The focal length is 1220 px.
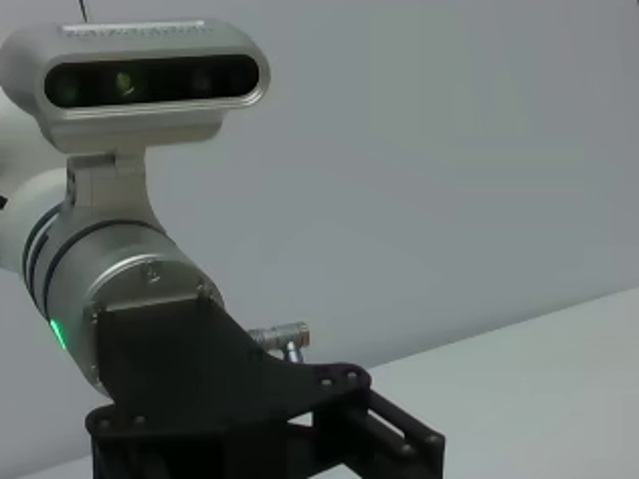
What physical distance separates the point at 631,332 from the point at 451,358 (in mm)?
128

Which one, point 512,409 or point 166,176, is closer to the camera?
point 512,409

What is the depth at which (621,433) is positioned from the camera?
67.4cm

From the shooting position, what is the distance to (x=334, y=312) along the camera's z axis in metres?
0.92

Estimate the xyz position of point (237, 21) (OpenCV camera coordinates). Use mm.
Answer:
(-58, -155, 869)

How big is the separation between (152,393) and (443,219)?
1.845 ft

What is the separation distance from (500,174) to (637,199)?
0.11 metres

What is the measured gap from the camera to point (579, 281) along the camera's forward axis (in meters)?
0.95

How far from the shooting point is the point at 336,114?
2.930 ft

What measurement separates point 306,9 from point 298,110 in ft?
0.24

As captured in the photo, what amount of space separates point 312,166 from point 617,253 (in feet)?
0.82

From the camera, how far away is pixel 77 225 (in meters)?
0.47

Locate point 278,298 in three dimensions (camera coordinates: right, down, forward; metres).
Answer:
(-0.031, 0.043, 0.905)

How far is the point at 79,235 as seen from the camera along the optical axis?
0.46m

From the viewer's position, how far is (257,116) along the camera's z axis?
88.3 centimetres

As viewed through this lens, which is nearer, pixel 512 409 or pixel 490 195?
pixel 512 409

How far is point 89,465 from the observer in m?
0.83

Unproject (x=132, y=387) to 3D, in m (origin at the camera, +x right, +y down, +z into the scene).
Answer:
(-0.058, 0.046, 0.384)

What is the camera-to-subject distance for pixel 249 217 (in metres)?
0.89

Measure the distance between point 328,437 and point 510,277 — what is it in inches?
22.29
